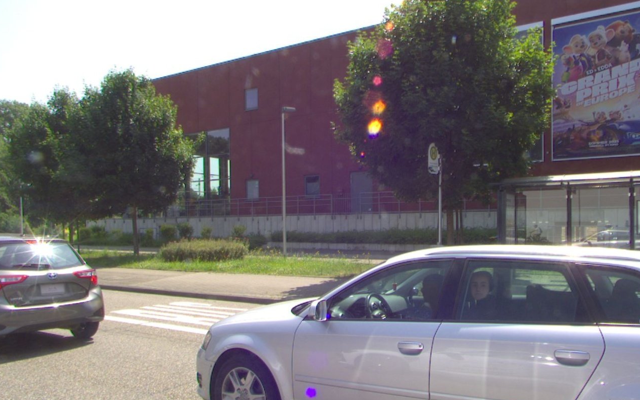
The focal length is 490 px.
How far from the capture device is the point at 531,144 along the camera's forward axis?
13.5 meters

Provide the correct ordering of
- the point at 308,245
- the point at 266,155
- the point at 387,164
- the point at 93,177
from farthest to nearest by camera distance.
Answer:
the point at 266,155
the point at 308,245
the point at 93,177
the point at 387,164

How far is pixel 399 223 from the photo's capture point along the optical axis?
25.4 metres

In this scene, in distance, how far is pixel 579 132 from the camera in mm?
22314

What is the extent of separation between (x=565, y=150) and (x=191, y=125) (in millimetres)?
25301

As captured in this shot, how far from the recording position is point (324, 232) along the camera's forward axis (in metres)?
27.8

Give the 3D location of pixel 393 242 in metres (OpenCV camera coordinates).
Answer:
(3.61, 2.00, 24.07)

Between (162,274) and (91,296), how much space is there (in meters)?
9.20

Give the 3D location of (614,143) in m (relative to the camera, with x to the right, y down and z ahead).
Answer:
(13.07, -2.41, 21.53)

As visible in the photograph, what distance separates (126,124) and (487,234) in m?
16.4

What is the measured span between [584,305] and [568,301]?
0.31ft

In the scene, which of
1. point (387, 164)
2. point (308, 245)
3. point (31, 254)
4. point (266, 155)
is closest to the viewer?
point (31, 254)

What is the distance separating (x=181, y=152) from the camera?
22441mm

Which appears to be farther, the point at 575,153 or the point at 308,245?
the point at 308,245

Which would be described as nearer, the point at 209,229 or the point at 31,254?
the point at 31,254

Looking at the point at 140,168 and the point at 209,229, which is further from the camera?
the point at 209,229

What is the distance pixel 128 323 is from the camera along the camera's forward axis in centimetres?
845

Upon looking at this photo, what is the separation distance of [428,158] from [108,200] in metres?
14.7

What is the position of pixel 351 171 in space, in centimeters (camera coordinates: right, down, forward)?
(188, -161, 2902)

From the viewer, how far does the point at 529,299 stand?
336 cm

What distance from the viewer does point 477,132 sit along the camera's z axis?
12.5 meters

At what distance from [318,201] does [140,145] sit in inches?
459

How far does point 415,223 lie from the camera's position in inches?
981
